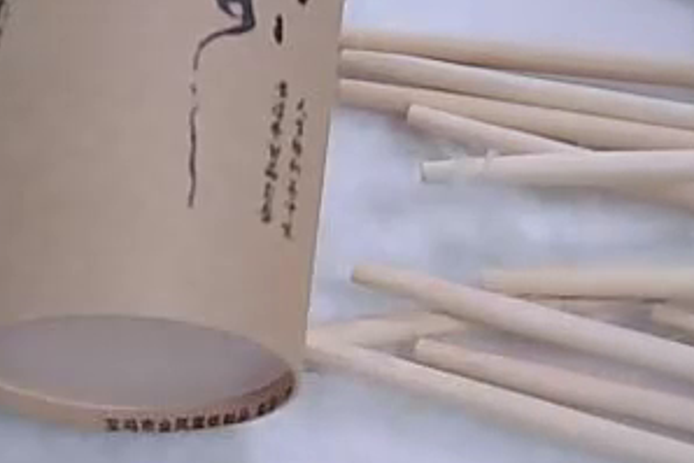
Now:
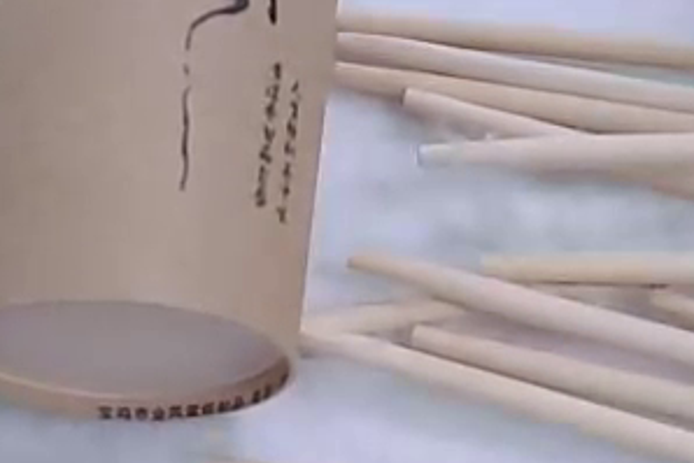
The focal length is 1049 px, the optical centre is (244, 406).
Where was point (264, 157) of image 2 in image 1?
[270, 174]
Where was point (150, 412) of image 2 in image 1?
[156, 424]
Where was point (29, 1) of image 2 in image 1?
[39, 21]
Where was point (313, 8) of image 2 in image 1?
[317, 27]
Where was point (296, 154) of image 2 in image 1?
[302, 171]
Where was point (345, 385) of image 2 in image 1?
[350, 397]
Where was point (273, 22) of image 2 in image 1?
[279, 41]
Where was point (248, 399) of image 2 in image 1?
[253, 411]
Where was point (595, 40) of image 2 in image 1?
[596, 58]
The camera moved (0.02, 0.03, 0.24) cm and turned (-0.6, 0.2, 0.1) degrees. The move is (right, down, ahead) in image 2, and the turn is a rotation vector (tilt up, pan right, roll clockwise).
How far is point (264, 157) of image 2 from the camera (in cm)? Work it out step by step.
In image 1: (270, 174)
Lens distortion: small
Without the rotation = (270, 174) rotated by (0.6, -0.2, -0.1) degrees = (266, 162)
Disparity in y = 162 - 157 = 5 px, too small to triangulate
Estimated depth ≈ 15.2 cm
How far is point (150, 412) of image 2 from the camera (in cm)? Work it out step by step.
In image 1: (156, 424)
Lens distortion: small
Without the rotation = (156, 424) rotated by (0.6, -0.2, -0.1) degrees = (152, 413)
Disparity in x = 152 - 150 = 2 px, too small to triangulate
Estimated depth ≈ 18.7 cm
